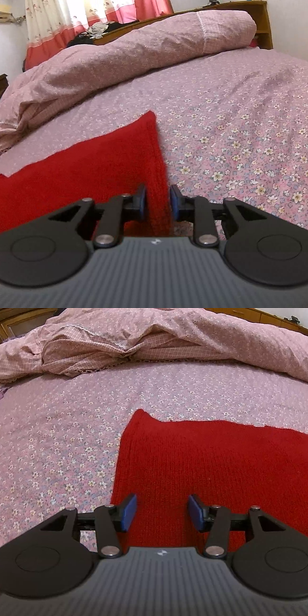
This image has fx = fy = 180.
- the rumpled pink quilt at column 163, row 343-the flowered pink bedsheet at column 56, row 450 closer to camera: The flowered pink bedsheet
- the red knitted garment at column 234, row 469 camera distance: 17.9 centimeters
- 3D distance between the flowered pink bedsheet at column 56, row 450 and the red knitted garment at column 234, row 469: 26.0 centimeters
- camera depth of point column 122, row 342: 42.5 centimeters
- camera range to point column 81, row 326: 39.0 centimeters
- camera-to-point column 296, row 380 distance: 44.4 centimeters
